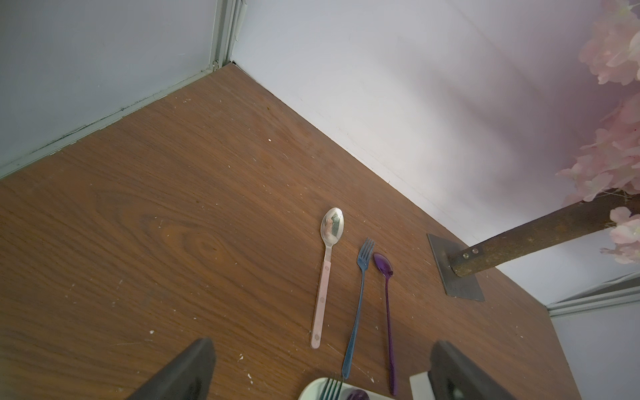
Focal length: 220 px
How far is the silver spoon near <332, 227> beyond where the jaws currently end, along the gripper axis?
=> 11.0 inches
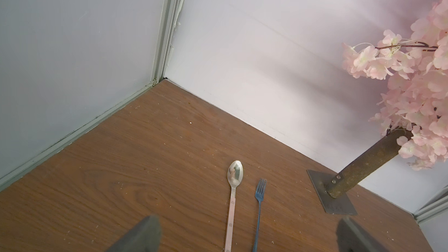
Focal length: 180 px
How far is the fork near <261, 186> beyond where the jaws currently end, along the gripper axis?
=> 12.3 inches
